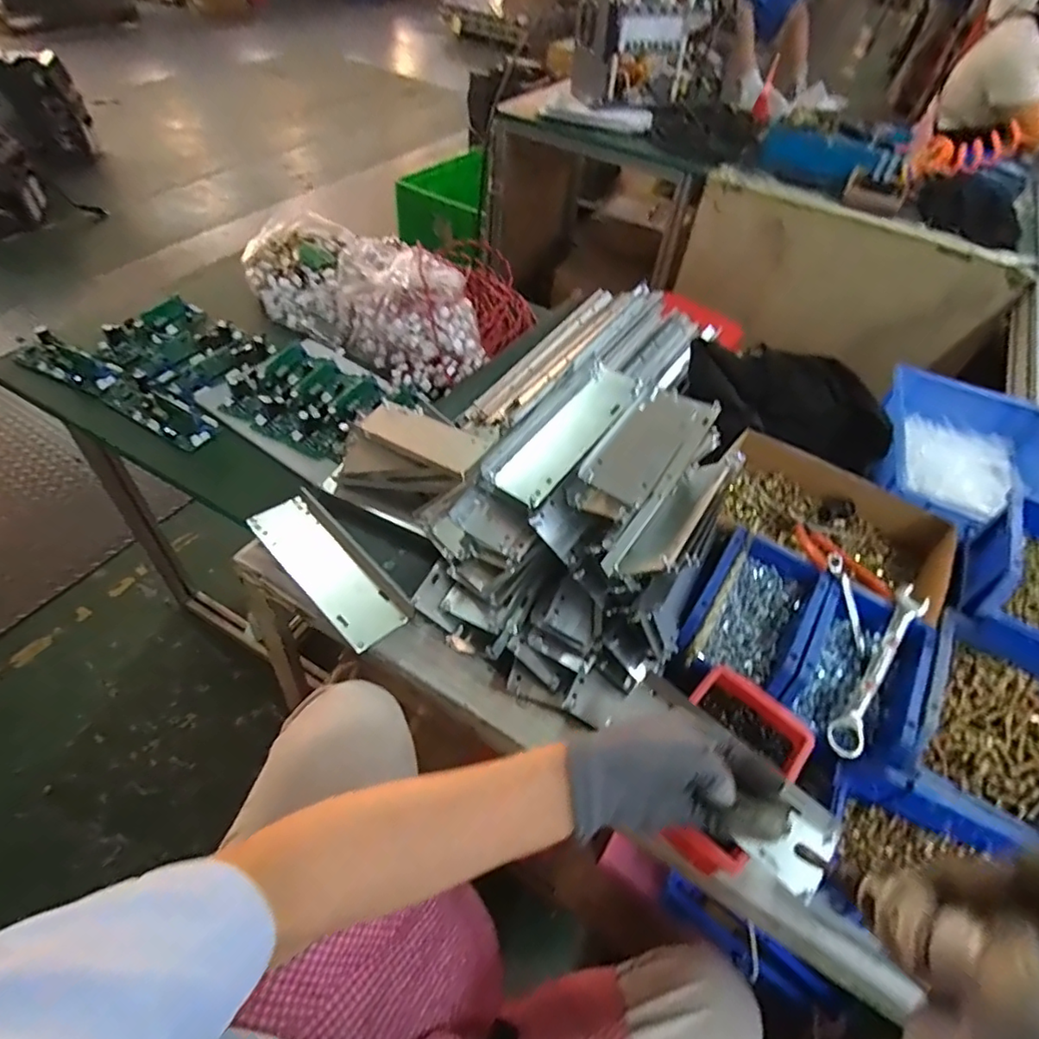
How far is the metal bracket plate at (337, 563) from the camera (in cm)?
57.1
